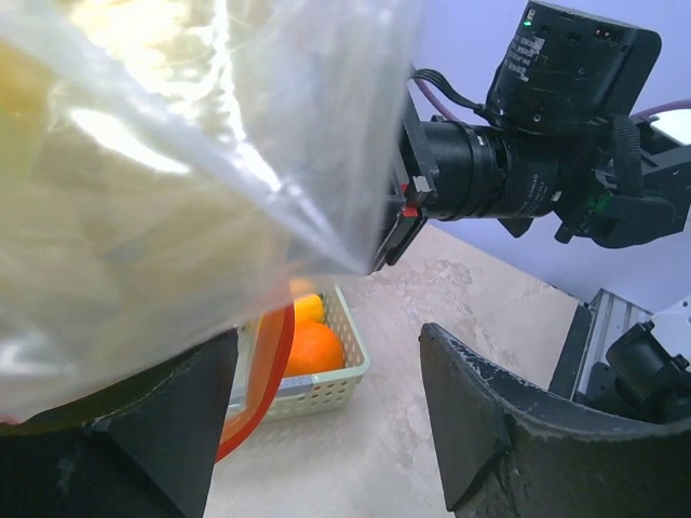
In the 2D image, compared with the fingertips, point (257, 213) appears higher.
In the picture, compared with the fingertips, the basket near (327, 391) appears lower.
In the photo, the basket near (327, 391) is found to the left of the gripper.
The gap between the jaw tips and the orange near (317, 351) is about 30.1 cm.
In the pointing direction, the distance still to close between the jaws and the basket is 10.9 cm.
